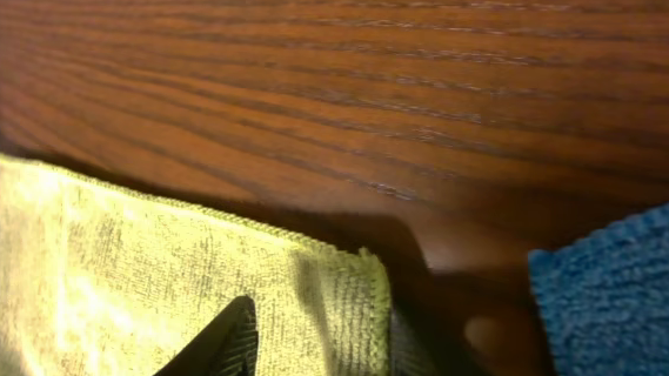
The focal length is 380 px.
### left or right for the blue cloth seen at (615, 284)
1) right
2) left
1

